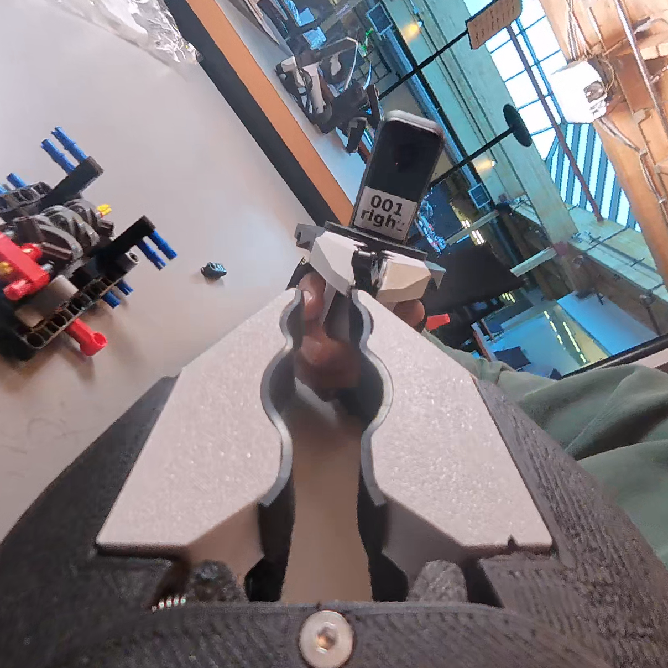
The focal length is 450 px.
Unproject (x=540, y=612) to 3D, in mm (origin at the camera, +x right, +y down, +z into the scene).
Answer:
(26, 35, 57)

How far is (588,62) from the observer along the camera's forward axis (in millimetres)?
4406

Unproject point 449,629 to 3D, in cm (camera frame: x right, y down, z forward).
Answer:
(1.3, 3.4, 5.1)

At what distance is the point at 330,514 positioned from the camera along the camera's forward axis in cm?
29.2

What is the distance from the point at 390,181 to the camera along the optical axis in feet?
1.01

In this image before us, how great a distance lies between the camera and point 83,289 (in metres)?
0.20

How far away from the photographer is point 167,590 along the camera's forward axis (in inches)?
2.33

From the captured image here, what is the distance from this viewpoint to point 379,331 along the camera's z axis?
4.39 inches

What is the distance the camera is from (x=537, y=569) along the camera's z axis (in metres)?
0.06

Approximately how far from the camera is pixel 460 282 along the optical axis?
1240mm

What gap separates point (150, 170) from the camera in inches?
12.98
